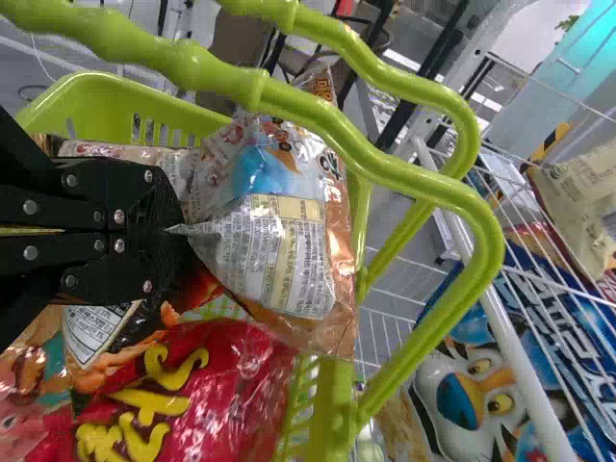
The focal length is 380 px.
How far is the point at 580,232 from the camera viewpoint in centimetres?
35.7

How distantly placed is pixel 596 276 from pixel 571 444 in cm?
14.6

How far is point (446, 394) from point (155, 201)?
359 millimetres

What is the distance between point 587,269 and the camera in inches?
13.73

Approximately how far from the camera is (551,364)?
1.094ft

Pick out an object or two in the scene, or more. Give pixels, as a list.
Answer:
- brown-and-white bag (269, 231)
- red bag (192, 385)

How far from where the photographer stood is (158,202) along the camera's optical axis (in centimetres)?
15.0

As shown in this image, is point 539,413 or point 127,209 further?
point 539,413

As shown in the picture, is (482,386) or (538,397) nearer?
(538,397)

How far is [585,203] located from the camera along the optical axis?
35.6 centimetres

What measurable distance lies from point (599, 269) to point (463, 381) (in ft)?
0.543

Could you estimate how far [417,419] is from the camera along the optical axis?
0.401 metres

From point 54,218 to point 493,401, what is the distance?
1.265 ft

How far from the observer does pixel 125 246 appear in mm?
132

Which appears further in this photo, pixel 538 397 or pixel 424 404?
pixel 424 404

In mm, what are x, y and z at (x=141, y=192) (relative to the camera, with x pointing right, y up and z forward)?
(-63, 14, 139)

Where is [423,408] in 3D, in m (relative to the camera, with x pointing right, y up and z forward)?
(0.118, -0.190, 0.398)

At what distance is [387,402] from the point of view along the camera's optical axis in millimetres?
437
